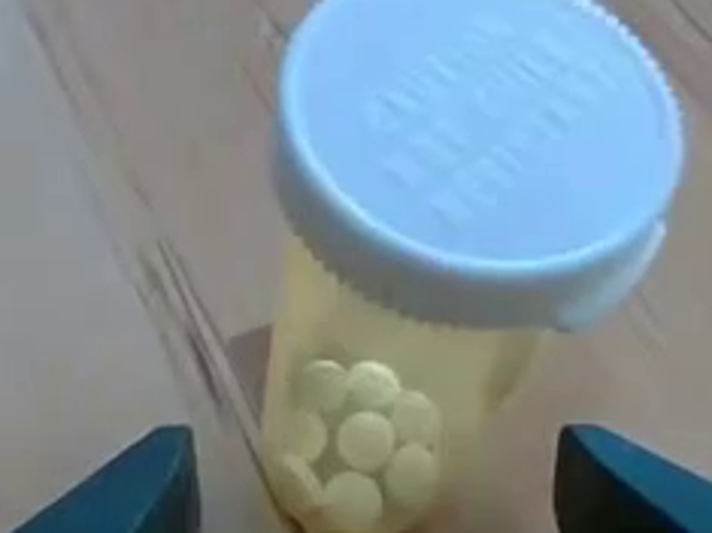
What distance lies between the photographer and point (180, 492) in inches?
3.57

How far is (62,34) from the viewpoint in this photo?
0.457 feet

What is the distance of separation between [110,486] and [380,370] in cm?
2.9

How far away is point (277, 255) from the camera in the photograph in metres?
0.125

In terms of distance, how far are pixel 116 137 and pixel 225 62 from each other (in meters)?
0.020

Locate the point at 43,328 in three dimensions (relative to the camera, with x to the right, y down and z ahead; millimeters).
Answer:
(-37, 7, 115)

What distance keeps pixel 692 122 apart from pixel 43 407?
0.325 feet

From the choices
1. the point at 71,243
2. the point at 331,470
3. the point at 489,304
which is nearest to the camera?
the point at 489,304

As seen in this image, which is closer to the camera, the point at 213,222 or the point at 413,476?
the point at 413,476

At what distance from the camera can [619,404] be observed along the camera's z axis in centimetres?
12.1

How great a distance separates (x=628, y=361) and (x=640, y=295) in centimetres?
1.0

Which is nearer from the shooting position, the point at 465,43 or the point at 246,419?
the point at 465,43

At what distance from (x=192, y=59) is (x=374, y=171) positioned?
3.55 inches

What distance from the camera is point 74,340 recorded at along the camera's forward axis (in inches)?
4.53

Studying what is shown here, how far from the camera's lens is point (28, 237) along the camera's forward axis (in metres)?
0.121

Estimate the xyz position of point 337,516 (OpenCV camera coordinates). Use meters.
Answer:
(-0.002, 0.027, 0.104)

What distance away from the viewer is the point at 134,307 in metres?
0.118

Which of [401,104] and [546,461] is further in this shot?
[546,461]

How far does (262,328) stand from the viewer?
0.119 m

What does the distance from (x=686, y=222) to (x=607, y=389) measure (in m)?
0.030

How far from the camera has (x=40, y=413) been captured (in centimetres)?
11.0

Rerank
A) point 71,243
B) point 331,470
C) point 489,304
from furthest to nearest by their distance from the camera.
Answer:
point 71,243
point 331,470
point 489,304

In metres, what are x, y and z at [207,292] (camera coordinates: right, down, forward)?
(-0.019, 0.003, 0.121)
